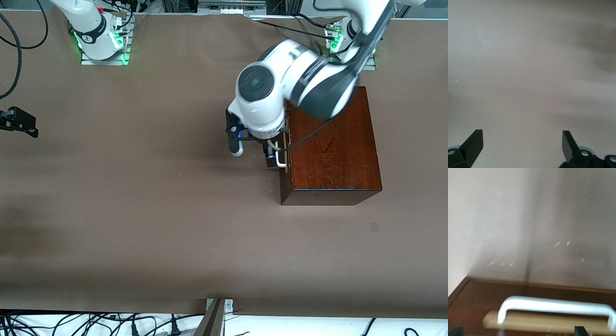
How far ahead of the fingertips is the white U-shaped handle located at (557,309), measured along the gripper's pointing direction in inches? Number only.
3.5
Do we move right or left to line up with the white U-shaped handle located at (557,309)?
right
